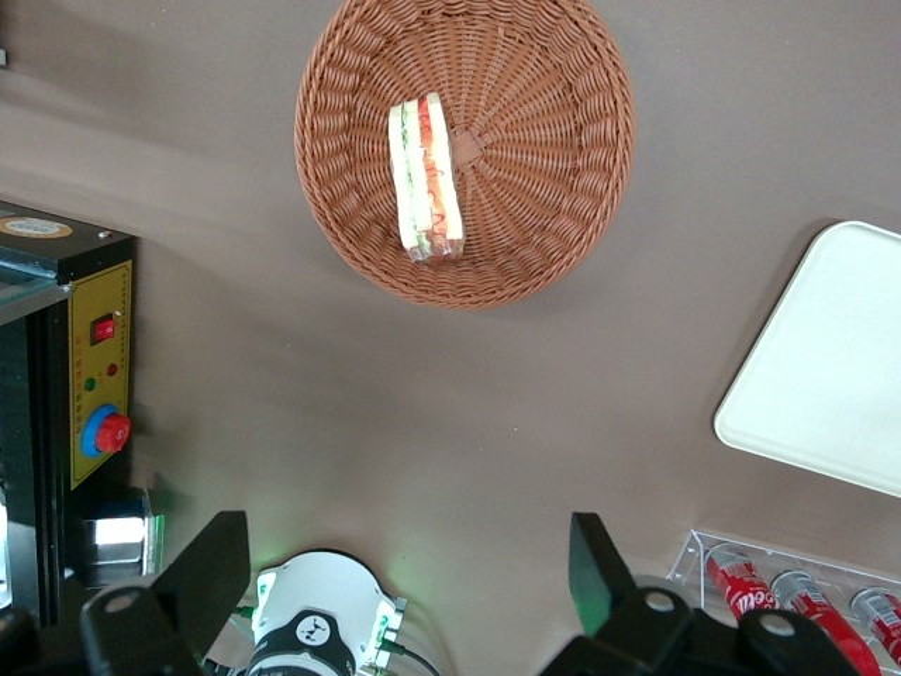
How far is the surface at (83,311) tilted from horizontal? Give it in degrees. 89
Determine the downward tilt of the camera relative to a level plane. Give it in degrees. 68
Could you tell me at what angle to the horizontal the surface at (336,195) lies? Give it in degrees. 64
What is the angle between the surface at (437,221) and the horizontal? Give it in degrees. 38
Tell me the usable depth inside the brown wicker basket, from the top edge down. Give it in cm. 4.3
